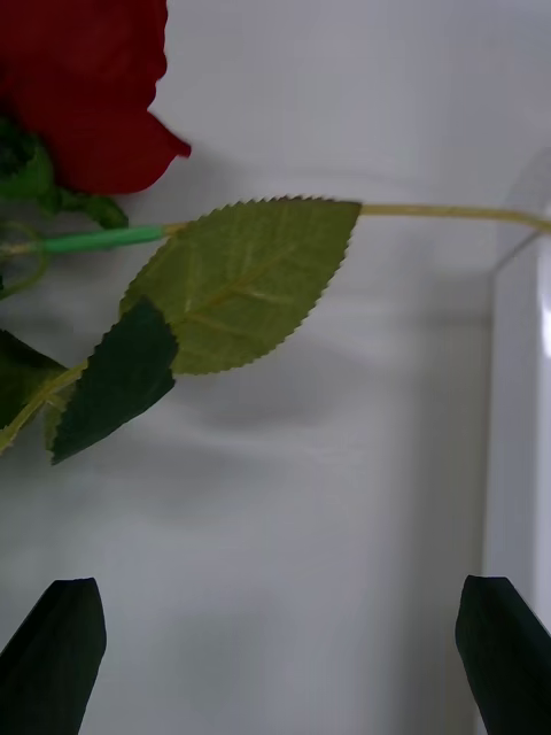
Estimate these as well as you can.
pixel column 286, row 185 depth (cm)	18
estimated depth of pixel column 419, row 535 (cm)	17
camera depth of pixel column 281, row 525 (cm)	16
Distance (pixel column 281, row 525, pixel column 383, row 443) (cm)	5
